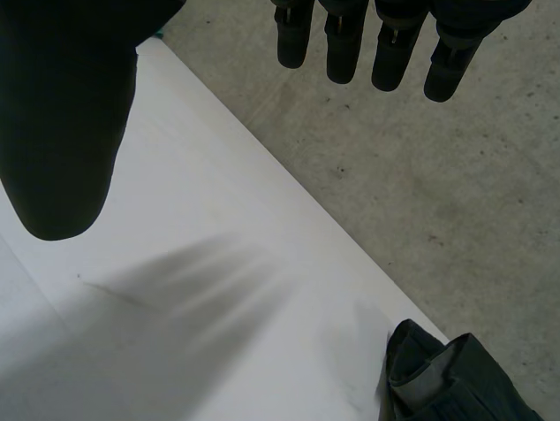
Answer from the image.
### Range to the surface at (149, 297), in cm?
The depth is 22.8 centimeters.

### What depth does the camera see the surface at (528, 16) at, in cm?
It's about 52.7 centimeters away.

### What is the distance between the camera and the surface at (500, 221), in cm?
Estimated at 57.8 centimeters.

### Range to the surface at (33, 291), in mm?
Roughly 179 millimeters.

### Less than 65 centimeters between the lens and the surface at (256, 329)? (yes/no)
Yes

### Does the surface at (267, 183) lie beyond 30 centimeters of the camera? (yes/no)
Yes

